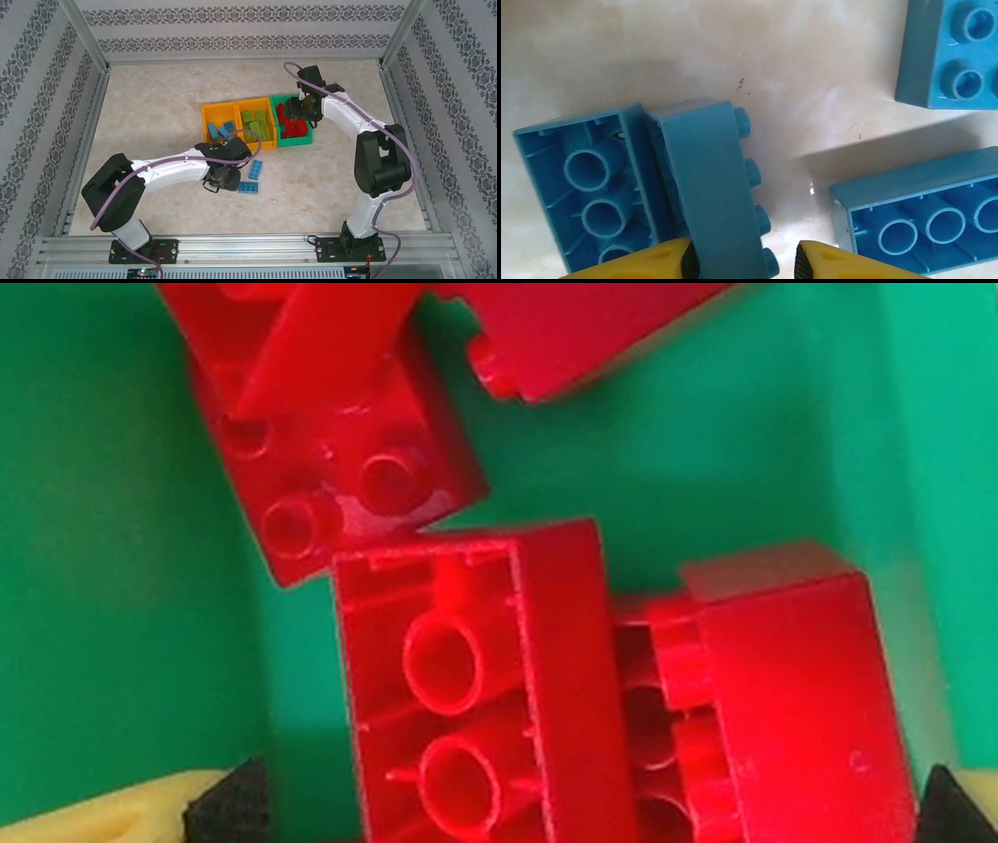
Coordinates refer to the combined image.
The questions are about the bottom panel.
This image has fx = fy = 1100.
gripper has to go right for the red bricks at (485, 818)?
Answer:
No.
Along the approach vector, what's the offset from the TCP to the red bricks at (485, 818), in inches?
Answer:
1.3 in.
